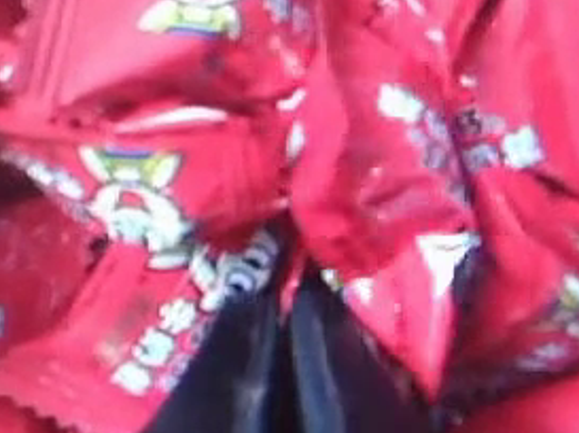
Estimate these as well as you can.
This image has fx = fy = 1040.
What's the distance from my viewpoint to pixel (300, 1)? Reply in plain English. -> Roughly 11 centimetres from the viewpoint.
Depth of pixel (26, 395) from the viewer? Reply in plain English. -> It's roughly 13 centimetres from the lens.
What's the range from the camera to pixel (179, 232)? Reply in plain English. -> It's 11 centimetres away.
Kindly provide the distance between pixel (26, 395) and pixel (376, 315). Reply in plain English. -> Somewhere around 5 centimetres.
